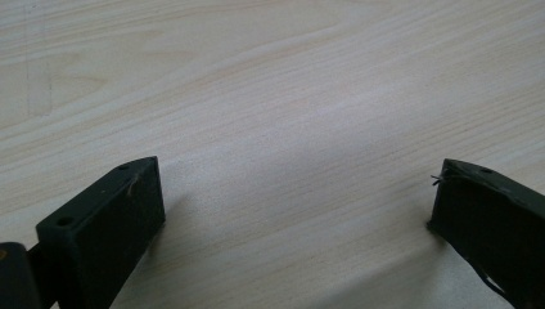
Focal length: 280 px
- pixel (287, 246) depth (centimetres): 9.2
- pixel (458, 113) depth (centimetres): 11.4
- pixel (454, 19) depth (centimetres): 14.0
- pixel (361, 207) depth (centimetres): 9.7
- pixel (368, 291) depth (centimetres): 8.6
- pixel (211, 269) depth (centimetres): 8.9
